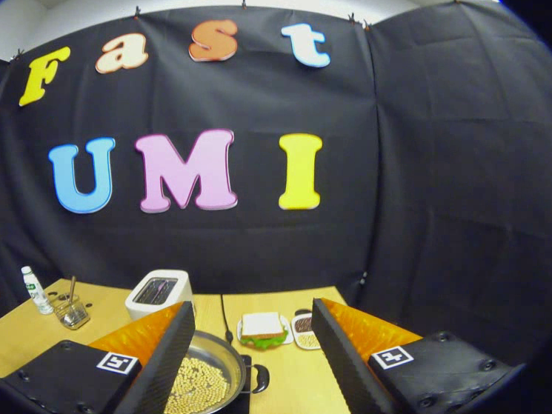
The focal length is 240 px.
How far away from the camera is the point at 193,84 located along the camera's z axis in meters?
0.754

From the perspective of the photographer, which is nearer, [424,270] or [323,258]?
[424,270]

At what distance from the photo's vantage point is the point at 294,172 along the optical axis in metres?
0.890

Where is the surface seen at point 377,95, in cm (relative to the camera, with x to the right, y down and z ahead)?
(48.0, -56.2, 90.9)

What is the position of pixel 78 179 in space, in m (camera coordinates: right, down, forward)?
(-0.749, -0.114, 0.678)

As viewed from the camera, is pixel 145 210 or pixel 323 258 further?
pixel 323 258

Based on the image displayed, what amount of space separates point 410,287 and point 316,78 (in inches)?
41.33

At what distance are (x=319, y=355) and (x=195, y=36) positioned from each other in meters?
1.316

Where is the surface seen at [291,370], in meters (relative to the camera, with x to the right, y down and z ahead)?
(0.048, 0.409, 0.408)

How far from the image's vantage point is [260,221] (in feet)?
2.911

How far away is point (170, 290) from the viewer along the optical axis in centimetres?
52.3

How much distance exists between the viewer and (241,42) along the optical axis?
0.766 meters

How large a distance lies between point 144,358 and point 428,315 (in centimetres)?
102.0

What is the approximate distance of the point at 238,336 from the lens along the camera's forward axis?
0.529m

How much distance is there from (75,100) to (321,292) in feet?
4.137

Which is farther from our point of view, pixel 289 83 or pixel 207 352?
pixel 289 83

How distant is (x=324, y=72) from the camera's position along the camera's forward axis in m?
0.862

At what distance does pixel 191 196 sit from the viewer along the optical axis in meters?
0.821

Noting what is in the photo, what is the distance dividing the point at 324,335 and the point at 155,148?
854 mm

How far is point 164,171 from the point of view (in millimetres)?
785

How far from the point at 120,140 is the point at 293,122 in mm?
664
